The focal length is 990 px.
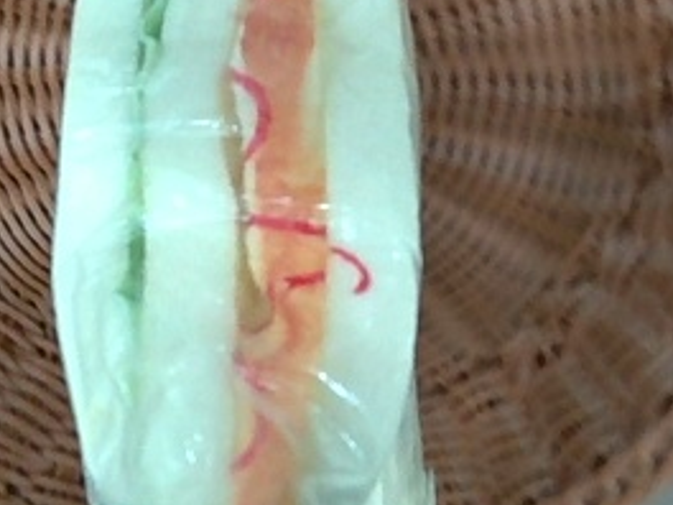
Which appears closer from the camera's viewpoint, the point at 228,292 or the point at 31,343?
the point at 228,292

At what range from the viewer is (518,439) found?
282 millimetres

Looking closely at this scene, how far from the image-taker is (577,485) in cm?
26.2

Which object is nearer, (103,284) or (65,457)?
(103,284)

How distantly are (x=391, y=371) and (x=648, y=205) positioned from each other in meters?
0.162

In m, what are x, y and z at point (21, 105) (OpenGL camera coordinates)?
(-0.091, 0.043, -0.282)

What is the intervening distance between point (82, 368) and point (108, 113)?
3.6 cm

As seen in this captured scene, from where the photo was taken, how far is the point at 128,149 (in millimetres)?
138

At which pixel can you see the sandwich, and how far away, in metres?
(243, 281), 0.130 metres

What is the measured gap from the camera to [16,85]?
0.279 meters

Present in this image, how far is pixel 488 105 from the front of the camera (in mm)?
265

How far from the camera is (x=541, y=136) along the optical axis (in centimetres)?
26.7

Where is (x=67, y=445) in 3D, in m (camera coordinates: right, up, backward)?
(-0.081, -0.057, -0.300)

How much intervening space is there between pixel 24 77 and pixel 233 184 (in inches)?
6.58

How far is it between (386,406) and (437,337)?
0.168 meters

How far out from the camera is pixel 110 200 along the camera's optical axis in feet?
0.445

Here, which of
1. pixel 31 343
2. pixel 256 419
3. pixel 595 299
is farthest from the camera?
pixel 31 343

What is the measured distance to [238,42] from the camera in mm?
141
